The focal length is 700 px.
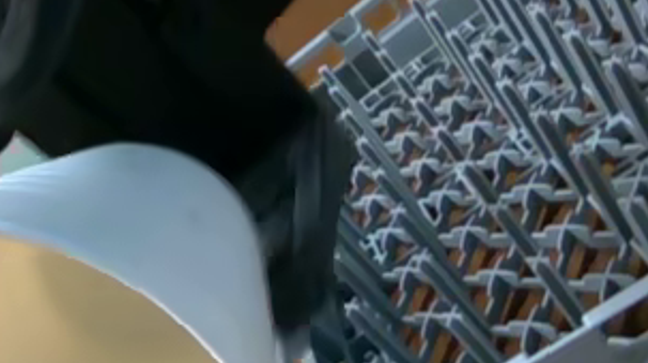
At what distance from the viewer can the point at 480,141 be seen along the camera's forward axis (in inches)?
23.14

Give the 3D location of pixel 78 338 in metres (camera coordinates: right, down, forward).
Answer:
(-0.051, 0.032, 0.137)

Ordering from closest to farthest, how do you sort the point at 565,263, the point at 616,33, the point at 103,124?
the point at 103,124 < the point at 565,263 < the point at 616,33

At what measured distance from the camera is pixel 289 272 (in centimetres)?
16.2

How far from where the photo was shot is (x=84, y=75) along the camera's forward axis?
0.19m

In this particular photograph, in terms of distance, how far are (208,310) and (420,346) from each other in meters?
0.42

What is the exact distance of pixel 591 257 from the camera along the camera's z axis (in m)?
0.46

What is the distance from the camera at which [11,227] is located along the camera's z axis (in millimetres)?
79

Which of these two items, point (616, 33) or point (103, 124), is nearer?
point (103, 124)

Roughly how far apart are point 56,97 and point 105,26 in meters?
0.02

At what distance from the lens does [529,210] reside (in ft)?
1.63

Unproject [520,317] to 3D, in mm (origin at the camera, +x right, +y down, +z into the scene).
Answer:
(129, 90, 463)

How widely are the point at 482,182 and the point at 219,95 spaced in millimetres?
343

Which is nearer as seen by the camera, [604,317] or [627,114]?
[604,317]

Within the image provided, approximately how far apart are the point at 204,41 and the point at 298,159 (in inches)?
1.60

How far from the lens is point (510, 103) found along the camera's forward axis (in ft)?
1.63

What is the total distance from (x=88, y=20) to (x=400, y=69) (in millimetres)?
565

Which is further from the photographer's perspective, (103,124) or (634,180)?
(634,180)

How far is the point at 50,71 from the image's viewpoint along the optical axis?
0.395 feet

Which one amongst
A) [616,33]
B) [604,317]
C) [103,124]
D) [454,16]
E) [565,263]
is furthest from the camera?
[454,16]

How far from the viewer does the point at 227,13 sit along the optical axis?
0.622 ft

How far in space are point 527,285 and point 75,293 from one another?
1.223 feet

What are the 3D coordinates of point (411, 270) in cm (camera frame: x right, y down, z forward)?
(6.4, 6.6, 51.9)
